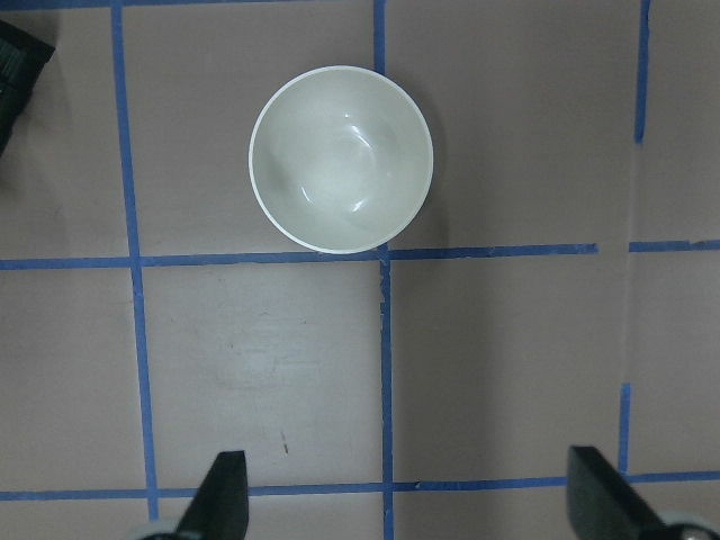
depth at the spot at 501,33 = 0.477 meters
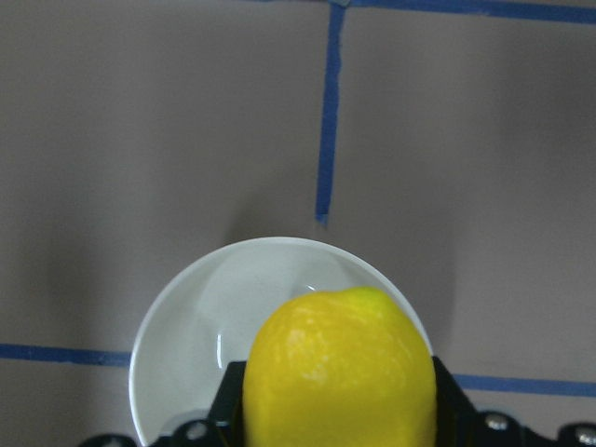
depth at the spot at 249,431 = 0.127 meters
